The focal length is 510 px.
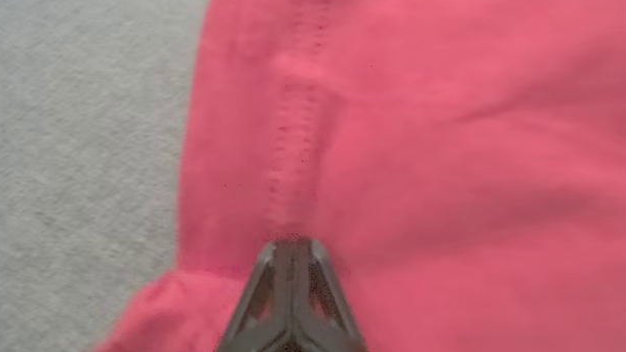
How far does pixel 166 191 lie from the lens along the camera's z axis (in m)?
0.14

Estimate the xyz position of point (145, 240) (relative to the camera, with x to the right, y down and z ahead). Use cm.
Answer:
(-4.3, 1.6, 12.5)

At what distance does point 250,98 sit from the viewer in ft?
0.38

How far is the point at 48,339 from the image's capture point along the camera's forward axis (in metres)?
0.11

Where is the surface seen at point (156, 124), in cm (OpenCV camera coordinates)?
(-4.8, -1.6, 15.4)

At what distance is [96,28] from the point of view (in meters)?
0.20

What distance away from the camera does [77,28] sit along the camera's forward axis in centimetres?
19.6

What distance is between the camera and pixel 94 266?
0.12 m

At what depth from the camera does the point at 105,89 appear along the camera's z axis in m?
0.17

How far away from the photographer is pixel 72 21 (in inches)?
7.92

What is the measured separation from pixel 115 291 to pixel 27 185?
1.98 inches

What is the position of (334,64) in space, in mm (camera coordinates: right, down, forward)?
(5, -25, 116)

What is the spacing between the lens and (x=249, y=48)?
0.383 ft
